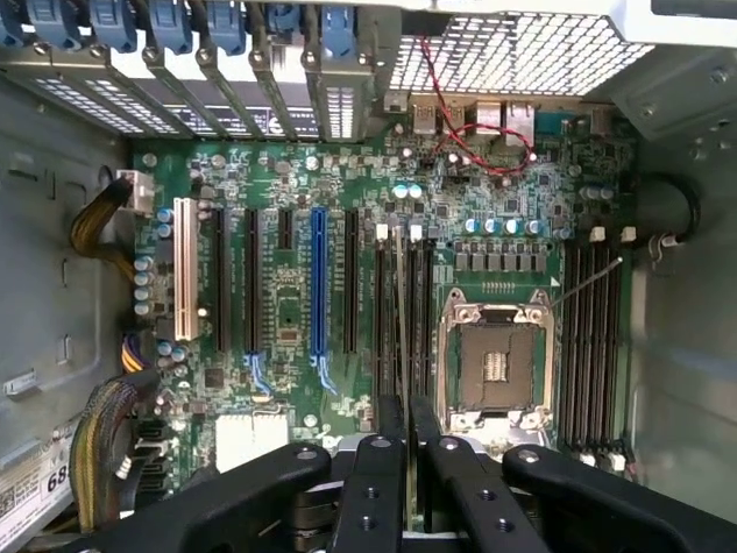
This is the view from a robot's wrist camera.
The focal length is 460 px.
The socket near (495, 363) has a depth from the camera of 11.9 in.
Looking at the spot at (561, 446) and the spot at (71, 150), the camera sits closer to the spot at (71, 150).
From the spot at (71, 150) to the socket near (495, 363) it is 10.9 in.
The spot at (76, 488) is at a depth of 8.3 in.
